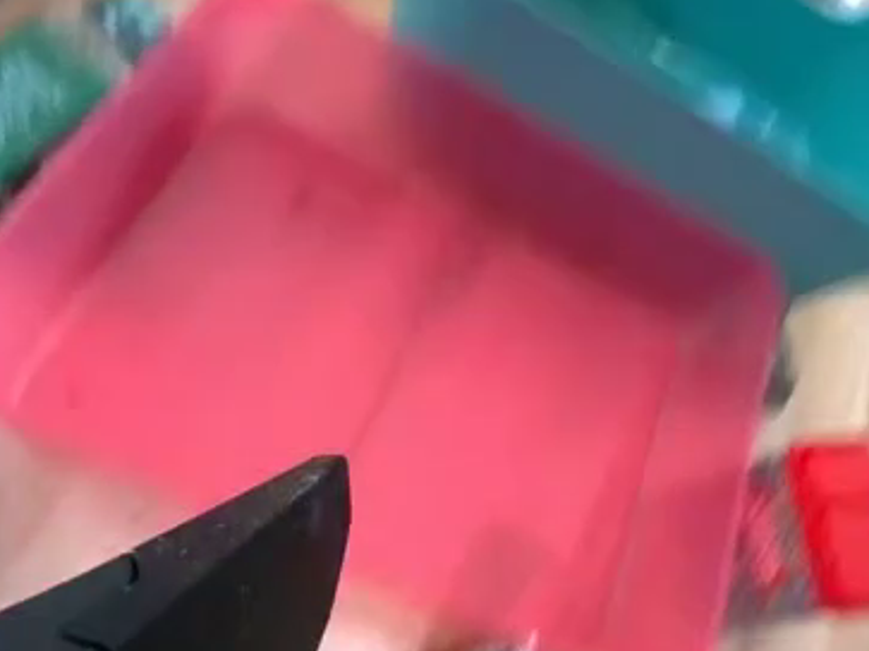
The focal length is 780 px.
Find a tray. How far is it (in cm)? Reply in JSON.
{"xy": [374, 367], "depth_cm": 31.7}
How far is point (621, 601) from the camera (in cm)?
32.3
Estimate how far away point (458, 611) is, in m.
0.295
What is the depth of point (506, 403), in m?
0.336
